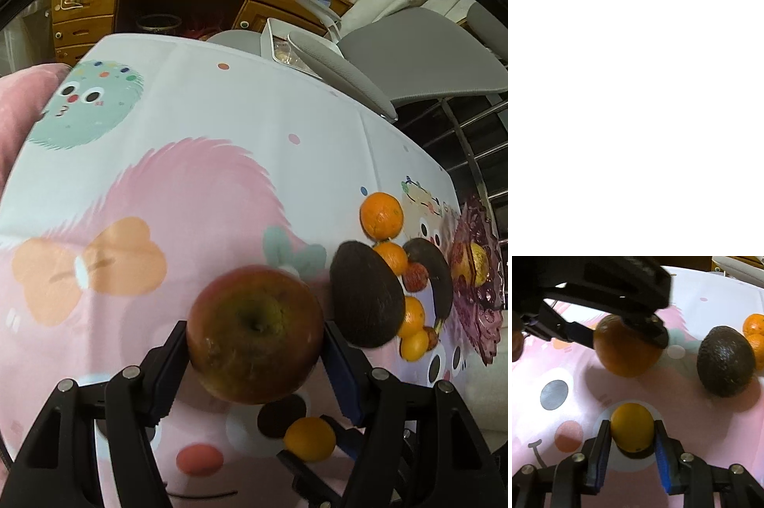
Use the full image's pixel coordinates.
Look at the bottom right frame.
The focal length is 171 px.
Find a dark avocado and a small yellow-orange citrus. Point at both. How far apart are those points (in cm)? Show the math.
Dark avocado: pixel (726, 362), depth ≈ 11.5 cm
Small yellow-orange citrus: pixel (633, 428), depth ≈ 10.5 cm
Difference across the image ≈ 8.4 cm
Depth difference = 11.5 − 10.5 = 1.0 cm
Total distance = √(difference across the image² + depth difference²) = √(8.4² + 1.0²) = 8.5 cm
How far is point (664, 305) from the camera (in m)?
0.075
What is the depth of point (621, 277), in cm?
6.0
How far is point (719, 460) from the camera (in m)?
0.120
